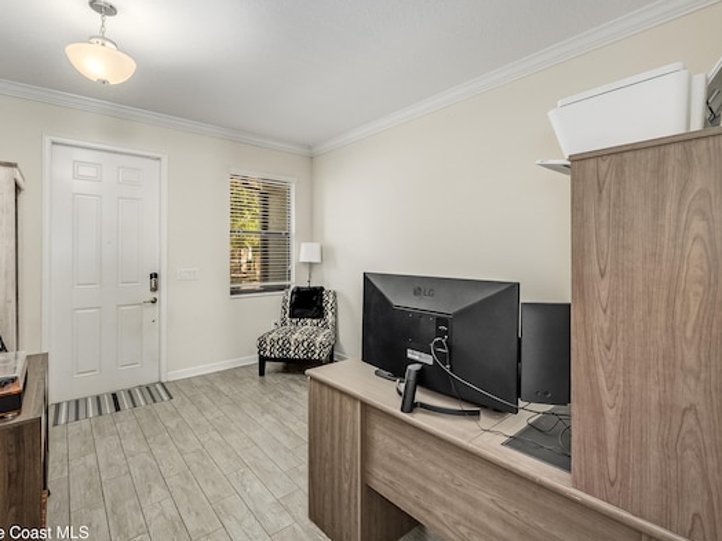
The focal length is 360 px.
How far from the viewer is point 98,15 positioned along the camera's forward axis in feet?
6.53

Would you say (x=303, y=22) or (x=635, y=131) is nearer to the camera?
(x=635, y=131)

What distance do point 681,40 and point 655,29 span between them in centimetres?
15

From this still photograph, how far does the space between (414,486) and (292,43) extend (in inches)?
102

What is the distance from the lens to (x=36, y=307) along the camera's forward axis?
294 cm

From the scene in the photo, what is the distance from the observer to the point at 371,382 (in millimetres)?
1674

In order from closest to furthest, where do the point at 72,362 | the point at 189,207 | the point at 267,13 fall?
1. the point at 267,13
2. the point at 72,362
3. the point at 189,207

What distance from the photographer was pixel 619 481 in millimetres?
939

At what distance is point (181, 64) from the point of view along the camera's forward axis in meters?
2.53

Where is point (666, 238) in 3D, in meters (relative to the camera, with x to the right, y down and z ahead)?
(0.72, -0.08, 0.88)

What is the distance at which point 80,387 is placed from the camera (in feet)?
10.5

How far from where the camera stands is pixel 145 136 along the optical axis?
343 centimetres

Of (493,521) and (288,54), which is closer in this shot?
(493,521)

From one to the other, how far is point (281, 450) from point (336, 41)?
2.77 metres

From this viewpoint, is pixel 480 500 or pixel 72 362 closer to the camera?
pixel 480 500

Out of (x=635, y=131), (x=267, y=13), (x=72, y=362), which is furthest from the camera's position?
(x=72, y=362)

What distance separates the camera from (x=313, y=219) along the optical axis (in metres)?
4.72

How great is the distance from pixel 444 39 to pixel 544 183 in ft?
3.83

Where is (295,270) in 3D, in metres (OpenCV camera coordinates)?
(-0.86, 0.00, 4.62)

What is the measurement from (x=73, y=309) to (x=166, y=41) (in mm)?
2435

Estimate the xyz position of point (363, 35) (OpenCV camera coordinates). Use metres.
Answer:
(0.01, -1.49, 2.25)

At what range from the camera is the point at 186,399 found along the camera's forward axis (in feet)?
10.6

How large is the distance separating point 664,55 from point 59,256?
4.60m
